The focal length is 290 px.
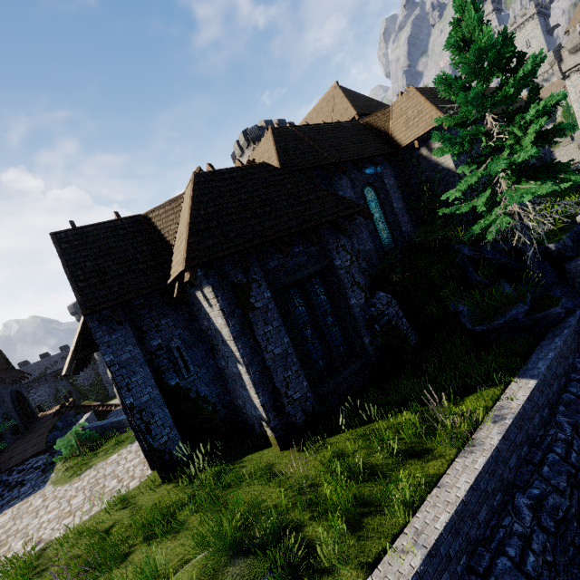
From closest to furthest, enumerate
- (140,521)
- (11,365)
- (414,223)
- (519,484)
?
(519,484)
(140,521)
(414,223)
(11,365)

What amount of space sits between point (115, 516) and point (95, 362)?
173 feet

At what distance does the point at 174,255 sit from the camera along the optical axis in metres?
9.81

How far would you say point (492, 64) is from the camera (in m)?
9.33

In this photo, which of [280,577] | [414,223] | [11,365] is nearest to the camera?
[280,577]

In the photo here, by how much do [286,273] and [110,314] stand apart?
573 centimetres

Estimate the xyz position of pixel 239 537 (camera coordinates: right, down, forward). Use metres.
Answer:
(-1.00, 4.93, 5.77)

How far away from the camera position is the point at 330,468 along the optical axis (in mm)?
7105

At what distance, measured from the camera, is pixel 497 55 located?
364 inches

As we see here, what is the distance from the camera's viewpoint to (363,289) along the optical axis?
10.7 m

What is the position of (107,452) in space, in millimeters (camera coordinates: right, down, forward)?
(-8717, 7765, 13844)

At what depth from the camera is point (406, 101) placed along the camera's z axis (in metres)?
17.5

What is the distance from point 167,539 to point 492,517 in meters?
7.18

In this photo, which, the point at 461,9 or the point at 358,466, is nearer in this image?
the point at 358,466

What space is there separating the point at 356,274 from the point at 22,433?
106 ft

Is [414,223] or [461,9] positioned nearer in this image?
[461,9]

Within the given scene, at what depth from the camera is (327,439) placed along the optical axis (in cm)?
822

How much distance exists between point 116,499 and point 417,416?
9.92m

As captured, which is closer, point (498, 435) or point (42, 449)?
point (498, 435)

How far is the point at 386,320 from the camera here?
35.0 feet

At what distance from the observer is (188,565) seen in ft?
18.1

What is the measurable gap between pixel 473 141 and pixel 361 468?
11.1 metres

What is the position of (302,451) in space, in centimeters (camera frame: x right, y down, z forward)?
(34, 454, 813)
